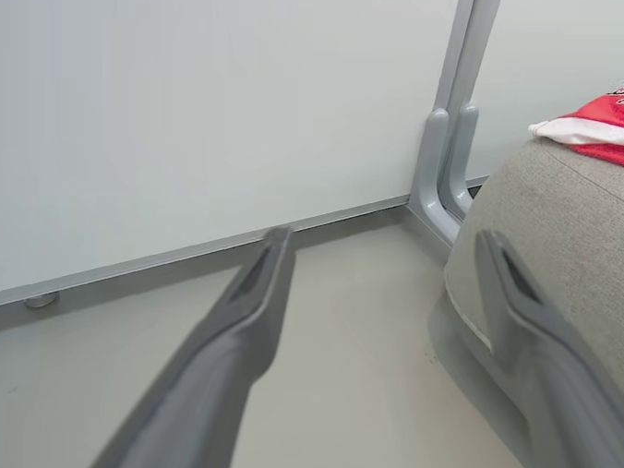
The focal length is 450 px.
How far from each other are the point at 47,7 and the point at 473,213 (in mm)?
459

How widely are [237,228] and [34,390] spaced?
31.2 cm

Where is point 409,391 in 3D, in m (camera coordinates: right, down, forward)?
(0.128, 0.207, 0.570)

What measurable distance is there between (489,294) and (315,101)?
1.759ft

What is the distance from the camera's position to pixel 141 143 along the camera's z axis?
1.774ft

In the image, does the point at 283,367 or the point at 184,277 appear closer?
the point at 283,367

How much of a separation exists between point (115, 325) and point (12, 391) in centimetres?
13.3

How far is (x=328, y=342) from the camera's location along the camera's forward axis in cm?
62.7

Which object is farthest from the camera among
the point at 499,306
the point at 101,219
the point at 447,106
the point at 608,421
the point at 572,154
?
the point at 447,106

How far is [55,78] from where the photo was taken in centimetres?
46.7

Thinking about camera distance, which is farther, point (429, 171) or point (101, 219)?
point (429, 171)

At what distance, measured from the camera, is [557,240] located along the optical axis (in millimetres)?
387

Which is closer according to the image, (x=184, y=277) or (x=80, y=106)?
(x=80, y=106)

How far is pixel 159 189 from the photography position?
584 mm

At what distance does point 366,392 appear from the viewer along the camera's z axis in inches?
22.34

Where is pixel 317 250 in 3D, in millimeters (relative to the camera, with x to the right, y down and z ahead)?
(11, 29, 781)

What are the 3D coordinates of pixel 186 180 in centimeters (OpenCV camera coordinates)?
(-15.6, -6.7, 59.2)

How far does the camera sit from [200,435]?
0.229 feet

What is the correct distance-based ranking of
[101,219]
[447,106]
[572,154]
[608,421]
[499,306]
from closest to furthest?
[608,421] < [499,306] < [572,154] < [101,219] < [447,106]

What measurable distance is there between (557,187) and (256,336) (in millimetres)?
397

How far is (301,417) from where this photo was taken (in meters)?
0.535

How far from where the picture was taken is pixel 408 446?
1.677ft

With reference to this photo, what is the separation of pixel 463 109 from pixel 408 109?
0.109 meters
